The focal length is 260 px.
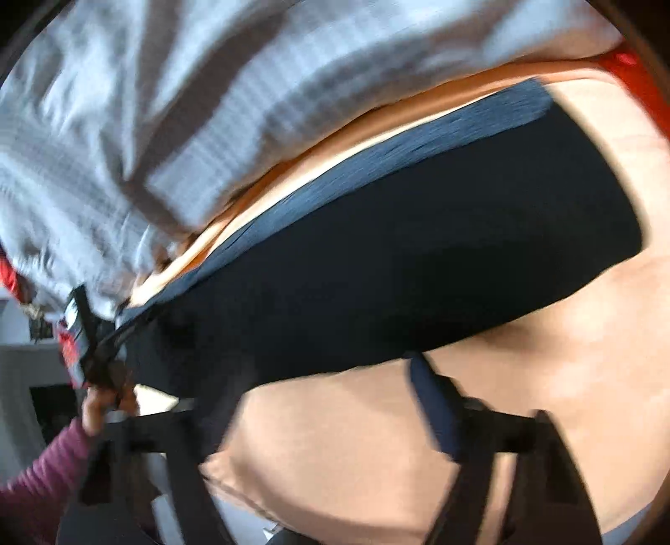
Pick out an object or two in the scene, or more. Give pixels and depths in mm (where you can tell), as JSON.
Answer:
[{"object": "peach cloth", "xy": [418, 440], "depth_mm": 156}, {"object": "red fabric", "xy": [640, 84]}, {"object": "pants", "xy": [398, 260], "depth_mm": 167}]

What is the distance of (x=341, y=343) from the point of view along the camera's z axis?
0.624ft

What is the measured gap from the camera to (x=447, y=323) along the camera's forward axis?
154 millimetres

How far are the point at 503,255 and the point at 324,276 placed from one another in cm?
13.0

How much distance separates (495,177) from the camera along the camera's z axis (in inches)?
5.19

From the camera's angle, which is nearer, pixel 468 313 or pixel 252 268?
pixel 468 313

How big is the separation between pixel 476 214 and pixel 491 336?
0.078 metres

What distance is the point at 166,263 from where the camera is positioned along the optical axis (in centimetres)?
32.5

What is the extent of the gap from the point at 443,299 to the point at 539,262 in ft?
0.231

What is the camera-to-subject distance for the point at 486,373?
0.457ft

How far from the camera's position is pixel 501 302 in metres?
0.136

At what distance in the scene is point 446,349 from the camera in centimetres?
15.5

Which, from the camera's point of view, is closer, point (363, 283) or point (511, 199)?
point (511, 199)

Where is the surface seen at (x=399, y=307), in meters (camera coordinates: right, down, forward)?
(0.046, 0.015, 0.168)

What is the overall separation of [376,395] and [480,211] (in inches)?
5.83

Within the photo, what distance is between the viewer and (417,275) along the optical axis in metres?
0.162

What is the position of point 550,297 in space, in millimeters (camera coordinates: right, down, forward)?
(138, 8, 118)
